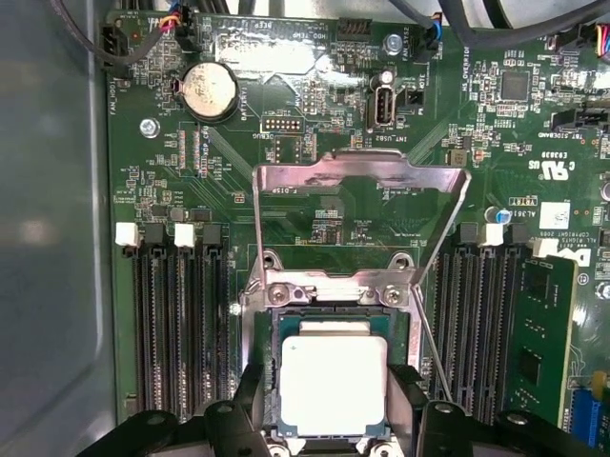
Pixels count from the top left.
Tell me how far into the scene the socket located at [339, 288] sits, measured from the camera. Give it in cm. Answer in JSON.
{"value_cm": 15.2}
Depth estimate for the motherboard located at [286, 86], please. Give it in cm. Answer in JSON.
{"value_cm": 14.9}
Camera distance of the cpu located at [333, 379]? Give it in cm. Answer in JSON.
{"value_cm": 15.2}
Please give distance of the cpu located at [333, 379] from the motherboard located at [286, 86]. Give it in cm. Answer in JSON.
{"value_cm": 11.9}
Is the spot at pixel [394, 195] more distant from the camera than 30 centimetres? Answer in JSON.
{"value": false}
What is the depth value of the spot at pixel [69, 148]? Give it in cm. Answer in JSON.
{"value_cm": 12.6}
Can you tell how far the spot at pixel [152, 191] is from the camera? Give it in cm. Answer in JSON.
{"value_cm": 15.0}
